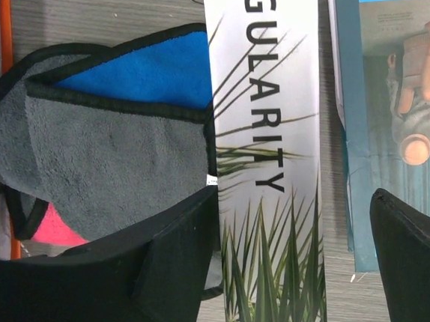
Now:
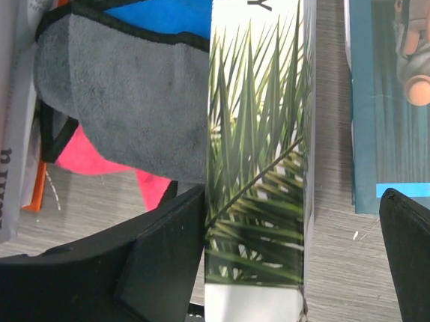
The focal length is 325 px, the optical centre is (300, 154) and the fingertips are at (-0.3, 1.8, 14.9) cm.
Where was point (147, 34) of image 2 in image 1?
[118, 106]
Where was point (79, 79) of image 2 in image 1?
[49, 168]
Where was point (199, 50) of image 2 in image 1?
[180, 121]
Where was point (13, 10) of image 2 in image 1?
out of view
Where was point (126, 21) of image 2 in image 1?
[91, 91]
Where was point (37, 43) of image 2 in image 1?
out of view
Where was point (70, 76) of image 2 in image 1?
[37, 166]
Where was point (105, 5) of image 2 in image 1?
[63, 73]
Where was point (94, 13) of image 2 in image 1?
[54, 92]
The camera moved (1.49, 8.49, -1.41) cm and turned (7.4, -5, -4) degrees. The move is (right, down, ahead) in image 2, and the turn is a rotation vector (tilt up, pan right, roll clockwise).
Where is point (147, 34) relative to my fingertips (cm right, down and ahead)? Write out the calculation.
Match in image 1: (118, 106)
Lens distortion: small
Without the rotation = (118, 106) rotated by (-7.4, 5, 4) degrees = (158, 139)
Parallax in y = 139 - 34 = 105 px
Pixels from centre = 139 - 154 = -15 px
Depth = (focal length * move down - pixels from centre * move ahead) / parallax = (325 * 8.49 - (-15) * (-1.41)) / 105 = (2759.25 - 21.15) / 105 = 2738.1 / 105 = 26.1 cm
Right of the camera = (x - centre x) * depth / focal length = (147 - 300) * 26.1 / 325 = -12.3 cm
Down from the camera = (y - centre y) * depth / focal length = (34 - 154) * 26.1 / 325 = -9.6 cm
Offset = (right, down, depth) - fingertips = (-12.3, -9.6, 26.1) - (-0.3, 1.8, 14.9) = (-12.0, -11.4, 11.2) cm
Would closing now pinch that exact spot? no
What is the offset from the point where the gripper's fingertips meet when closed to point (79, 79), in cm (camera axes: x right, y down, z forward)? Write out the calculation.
Match in image 1: (49, 168)
Lens distortion: small
Without the rotation = (49, 168) rotated by (-7.4, 5, 4) degrees = (88, 193)
Parallax in y = 193 - 79 = 114 px
Pixels from centre = 193 - 154 = 39 px
Depth = (focal length * move down - pixels from centre * move ahead) / parallax = (325 * 8.49 - 39 * (-1.41)) / 114 = (2759.25 - (-54.99)) / 114 = 2814.24 / 114 = 24.7 cm
Right of the camera ~ -17.0 cm
Down from the camera ~ -5.8 cm
Offset = (right, down, depth) - fingertips = (-17.0, -5.8, 24.7) - (-0.3, 1.8, 14.9) = (-16.7, -7.6, 9.8) cm
Would closing now pinch that exact spot? no
